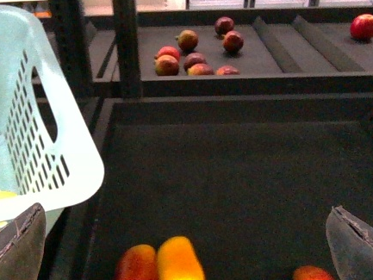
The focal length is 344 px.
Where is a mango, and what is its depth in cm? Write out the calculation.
Position in the image: (180, 271)
Endpoints: (158, 277), (202, 270)
Span in the image = sqrt((202 - 158)^2 + (277 - 270)^2) = 45 px
Actual span ≈ 6.6 cm
Depth = focal length * actual span / span in the image = 344 * 6.6 / 45 = 50.5 cm
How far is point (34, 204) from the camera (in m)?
0.097
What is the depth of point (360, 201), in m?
0.665
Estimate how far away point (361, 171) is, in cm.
74.2
